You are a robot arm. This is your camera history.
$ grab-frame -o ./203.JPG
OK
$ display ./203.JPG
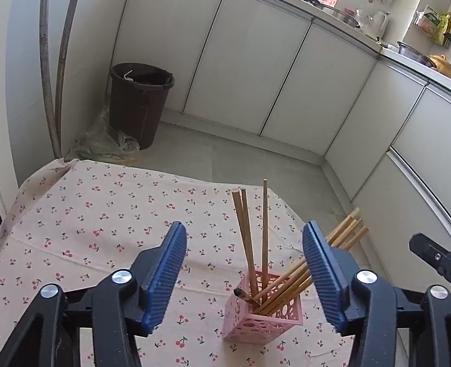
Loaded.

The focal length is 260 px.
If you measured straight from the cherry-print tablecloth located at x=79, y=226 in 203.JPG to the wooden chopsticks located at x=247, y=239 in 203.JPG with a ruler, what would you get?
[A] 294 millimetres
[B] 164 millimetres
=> A
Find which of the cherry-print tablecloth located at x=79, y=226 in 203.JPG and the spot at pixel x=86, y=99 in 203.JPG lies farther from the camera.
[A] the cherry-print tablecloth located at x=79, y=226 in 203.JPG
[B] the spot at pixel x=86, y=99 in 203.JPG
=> B
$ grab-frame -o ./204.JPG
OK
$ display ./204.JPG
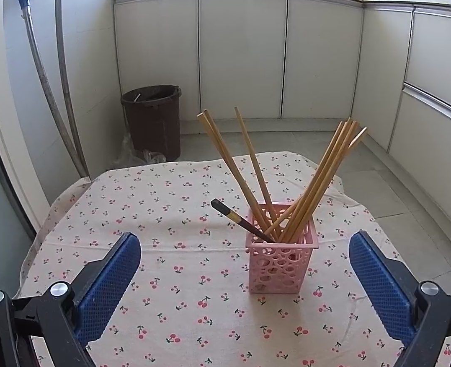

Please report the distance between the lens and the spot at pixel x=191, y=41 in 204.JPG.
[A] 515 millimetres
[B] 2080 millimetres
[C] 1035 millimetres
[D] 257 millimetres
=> C
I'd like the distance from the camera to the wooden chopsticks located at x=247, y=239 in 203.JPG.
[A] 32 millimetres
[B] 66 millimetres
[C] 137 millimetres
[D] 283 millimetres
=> D
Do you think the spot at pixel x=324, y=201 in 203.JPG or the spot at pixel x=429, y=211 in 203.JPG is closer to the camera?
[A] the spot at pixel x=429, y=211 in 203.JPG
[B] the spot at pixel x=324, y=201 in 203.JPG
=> A
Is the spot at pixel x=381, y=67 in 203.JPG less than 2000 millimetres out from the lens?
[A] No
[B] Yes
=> B
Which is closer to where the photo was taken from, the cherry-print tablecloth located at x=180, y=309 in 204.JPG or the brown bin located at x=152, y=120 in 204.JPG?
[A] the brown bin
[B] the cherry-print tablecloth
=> B
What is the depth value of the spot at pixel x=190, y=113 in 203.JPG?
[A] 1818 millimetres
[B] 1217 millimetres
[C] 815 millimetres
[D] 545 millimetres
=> B
